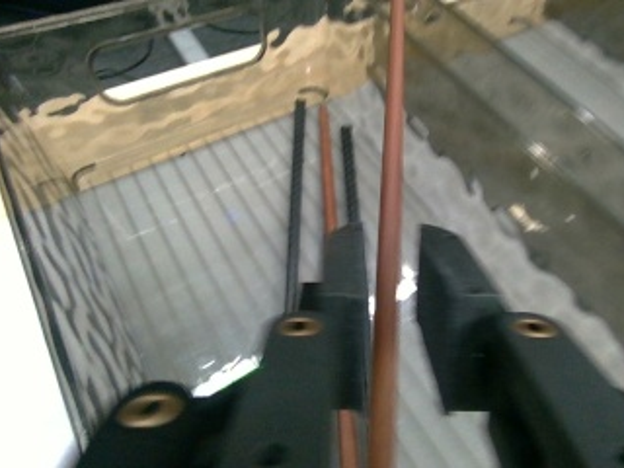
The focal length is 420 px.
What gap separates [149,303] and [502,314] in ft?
0.520

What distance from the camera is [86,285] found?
155 millimetres

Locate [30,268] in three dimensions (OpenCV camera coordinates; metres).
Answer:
(-0.072, 0.009, 0.116)

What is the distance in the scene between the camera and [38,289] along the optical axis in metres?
0.112

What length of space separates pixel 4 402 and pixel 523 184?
21.3 centimetres

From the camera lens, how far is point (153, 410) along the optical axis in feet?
0.191

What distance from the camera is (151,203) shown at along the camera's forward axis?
0.714 feet

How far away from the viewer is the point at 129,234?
0.208 metres

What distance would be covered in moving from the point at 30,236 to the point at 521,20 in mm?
338

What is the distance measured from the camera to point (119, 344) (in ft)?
0.518

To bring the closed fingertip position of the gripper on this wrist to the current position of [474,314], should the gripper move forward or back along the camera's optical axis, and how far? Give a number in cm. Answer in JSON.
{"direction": "back", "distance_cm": 3.7}

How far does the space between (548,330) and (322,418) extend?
0.134ft

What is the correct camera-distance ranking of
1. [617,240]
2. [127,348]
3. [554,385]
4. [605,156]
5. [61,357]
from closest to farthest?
[554,385] < [61,357] < [617,240] < [605,156] < [127,348]

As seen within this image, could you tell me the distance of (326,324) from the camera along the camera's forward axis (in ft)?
0.234

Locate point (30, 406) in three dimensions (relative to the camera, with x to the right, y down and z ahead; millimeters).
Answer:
(-106, 65, 170)

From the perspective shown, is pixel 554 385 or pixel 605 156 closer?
pixel 554 385

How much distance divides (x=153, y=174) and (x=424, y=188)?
0.140 metres

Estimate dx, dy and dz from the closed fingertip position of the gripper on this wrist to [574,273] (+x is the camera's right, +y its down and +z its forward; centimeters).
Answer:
(7.5, 0.8, 3.5)

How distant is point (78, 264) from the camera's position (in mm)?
160

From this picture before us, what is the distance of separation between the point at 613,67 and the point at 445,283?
292 mm

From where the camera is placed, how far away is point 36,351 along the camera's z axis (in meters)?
0.181

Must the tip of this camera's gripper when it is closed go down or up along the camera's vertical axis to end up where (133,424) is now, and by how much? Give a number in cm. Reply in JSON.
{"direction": "down", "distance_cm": 1.8}

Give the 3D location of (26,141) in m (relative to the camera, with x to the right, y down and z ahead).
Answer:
(-0.112, -0.037, 0.176)

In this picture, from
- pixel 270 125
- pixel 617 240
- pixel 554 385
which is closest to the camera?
pixel 554 385

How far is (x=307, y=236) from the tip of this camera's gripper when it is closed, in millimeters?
99

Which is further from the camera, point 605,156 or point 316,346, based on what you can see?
point 605,156

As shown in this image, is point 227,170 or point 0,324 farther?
point 227,170
